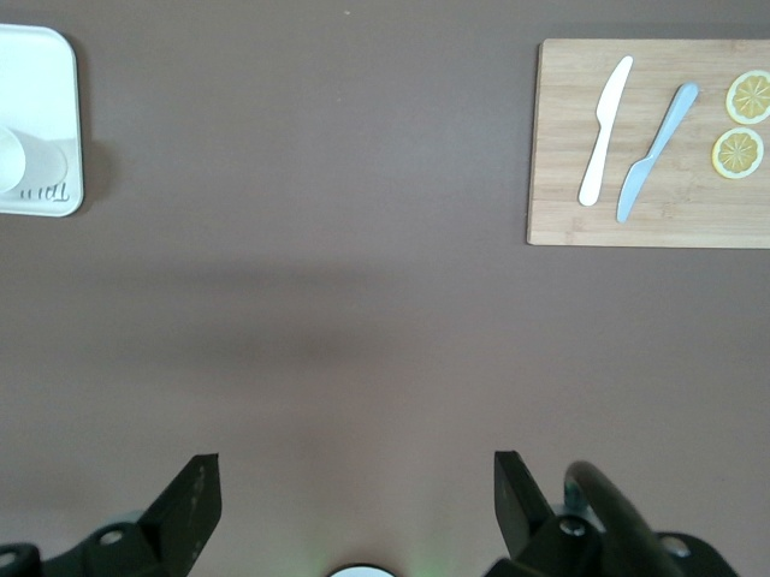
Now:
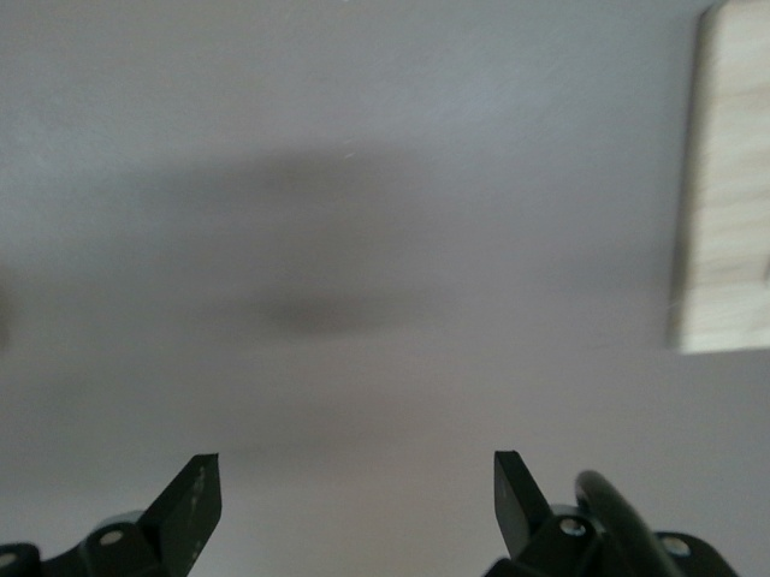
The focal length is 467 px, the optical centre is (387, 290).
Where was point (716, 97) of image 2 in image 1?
[544, 88]
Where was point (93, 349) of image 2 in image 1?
[163, 201]
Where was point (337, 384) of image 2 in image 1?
[313, 243]
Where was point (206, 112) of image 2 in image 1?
[261, 63]
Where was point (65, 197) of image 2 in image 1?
[169, 103]
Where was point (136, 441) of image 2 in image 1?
[177, 270]
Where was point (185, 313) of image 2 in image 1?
[226, 183]
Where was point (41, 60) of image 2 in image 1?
[174, 24]
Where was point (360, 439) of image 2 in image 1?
[323, 284]
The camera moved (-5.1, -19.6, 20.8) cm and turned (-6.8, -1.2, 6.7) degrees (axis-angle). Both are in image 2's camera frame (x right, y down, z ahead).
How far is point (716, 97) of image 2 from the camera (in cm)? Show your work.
In image 1: (544, 88)
Lens distortion: small
Corrected for the turn = (544, 88) rotated by (6.8, 1.2, -6.7) degrees = (536, -3)
Disparity in x = 536 - 716 = -180 px
Pixels from centre = 536 - 387 = 149 px
Depth = (focal length * move right - pixels from centre * move ahead) / disparity = (467 * (-5.1) - 149 * 20.8) / (-180) = (-2381.7 - 3099.2) / (-180) = -5480.9 / (-180) = 30.4 cm
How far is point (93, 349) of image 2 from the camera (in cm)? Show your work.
In image 1: (163, 201)
Lens distortion: small
Corrected for the turn = (163, 201) rotated by (6.8, 1.2, -6.7) degrees = (157, 170)
Disparity in y = 170 - 349 = -179 px
Pixels from centre = 170 - 290 = -120 px
Depth = (focal length * move down - pixels from centre * move ahead) / disparity = (467 * (-19.6) - (-120) * 20.8) / (-179) = (-9153.2 - (-2496)) / (-179) = -6657.2 / (-179) = 37.2 cm
